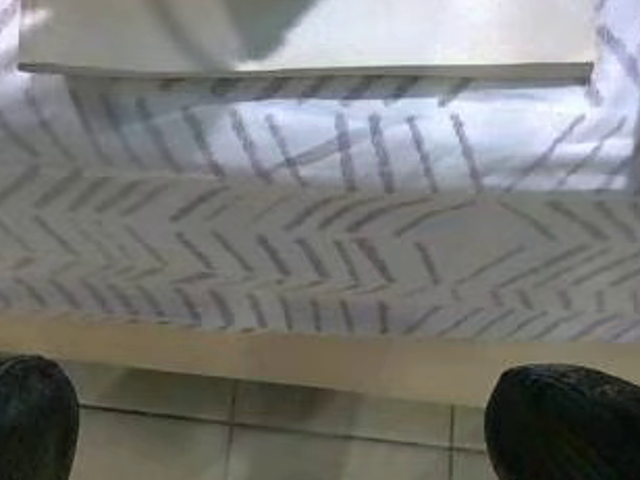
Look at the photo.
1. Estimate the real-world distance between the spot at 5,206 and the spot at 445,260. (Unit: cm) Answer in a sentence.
The distance is about 20.2 centimeters.
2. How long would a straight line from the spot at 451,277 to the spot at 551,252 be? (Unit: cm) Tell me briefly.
roughly 5.0 centimeters
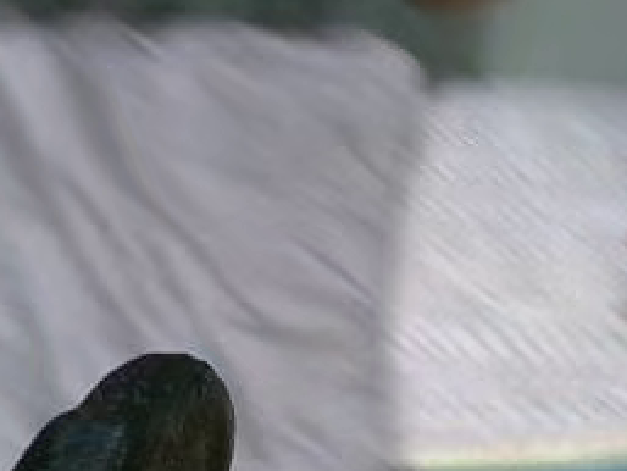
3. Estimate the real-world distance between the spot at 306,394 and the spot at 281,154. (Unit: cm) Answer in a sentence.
The distance is about 33.0 centimeters.
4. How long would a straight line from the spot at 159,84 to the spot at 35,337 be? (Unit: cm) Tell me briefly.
roughly 40.6 centimeters
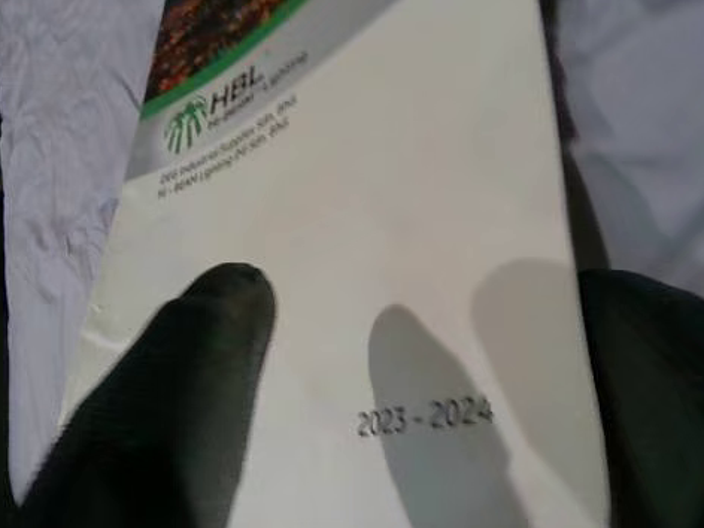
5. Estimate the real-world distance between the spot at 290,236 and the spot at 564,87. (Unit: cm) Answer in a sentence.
The distance is about 8.0 centimeters.
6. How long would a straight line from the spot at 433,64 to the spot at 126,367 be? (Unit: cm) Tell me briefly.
roughly 9.8 centimeters
